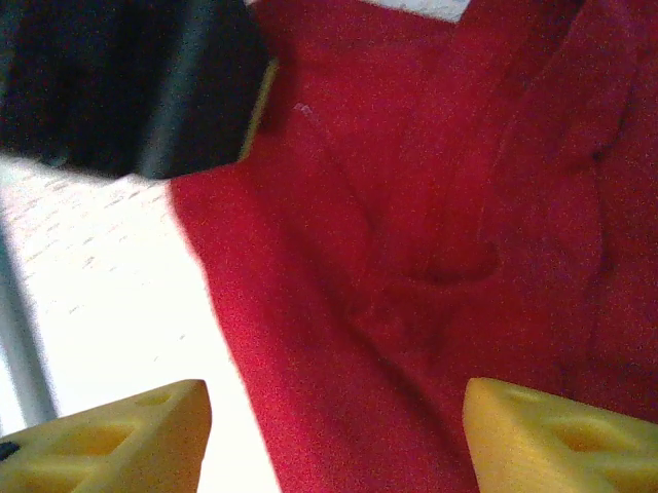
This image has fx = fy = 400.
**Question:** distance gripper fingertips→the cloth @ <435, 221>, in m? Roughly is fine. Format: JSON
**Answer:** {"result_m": 0.08}

